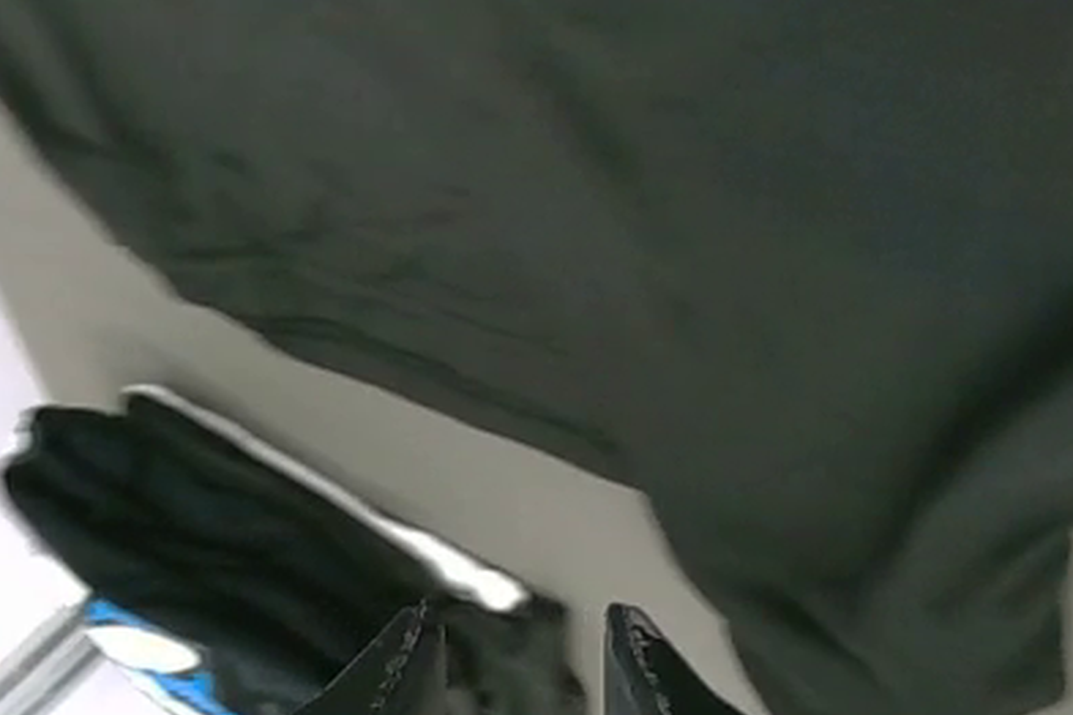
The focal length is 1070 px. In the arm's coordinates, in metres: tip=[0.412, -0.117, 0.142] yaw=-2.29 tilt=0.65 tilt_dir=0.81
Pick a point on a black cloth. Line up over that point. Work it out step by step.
Black cloth: at (855, 227)
Spot straight below the gripper: (882, 239)
Gap right in the image ≈ -0.006 m
Gap up in the image ≈ 0.000 m
Image right, in the arm's axes = (cos(yaw), sin(yaw)) = (cos(-2.29), sin(-2.29)) = (-0.659, -0.752)
Image up, in the arm's axes = (-sin(yaw), cos(yaw)) = (0.752, -0.659)
Move = gap right × image right + gap up × image up = -0.006 × (-0.659, -0.752) + 0.000 × (0.752, -0.659) = (0.004, 0.005) m
Target = tip + move = (0.412, -0.117) + (0.004, 0.005) = (0.416, -0.112) m
Length of the move = √(0.004² + 0.005²) = 0.006 m
Lined up already (within 0.02 m)? 0.006 < 0.02, so yes
